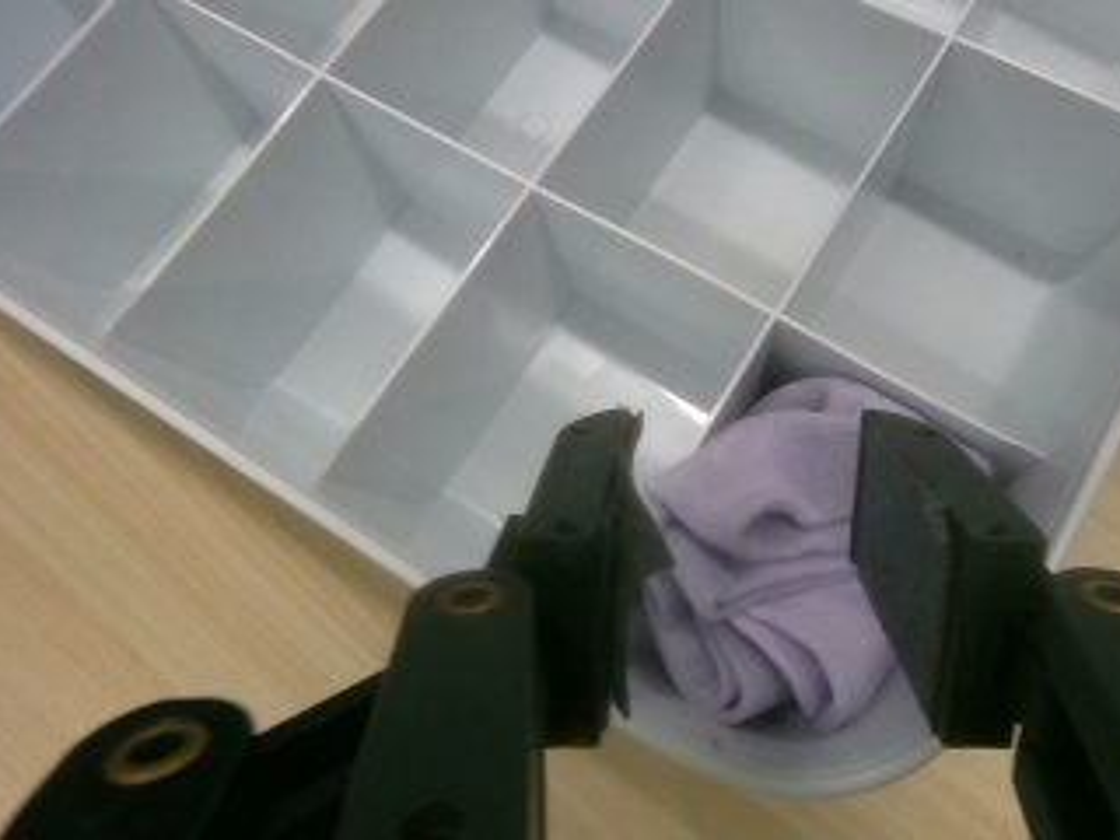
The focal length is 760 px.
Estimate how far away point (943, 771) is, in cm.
18.2
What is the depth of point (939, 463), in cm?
8.4
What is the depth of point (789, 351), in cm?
16.0
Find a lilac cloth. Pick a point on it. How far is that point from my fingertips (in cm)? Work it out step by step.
Where the fingertips would meet: pixel (734, 464), depth ≈ 11.2 cm
Lilac cloth: pixel (771, 638), depth ≈ 14.2 cm
Forward = object depth - fingertip depth = 14.2 - 11.2 = 3.0 cm
Right of the fingertips ≈ 0.9 cm
Down from the fingertips ≈ 3.4 cm
Straight-line distance = √(forward² + right² + down²) = √(3.0² + 0.9² + 3.4²) = 4.6 cm
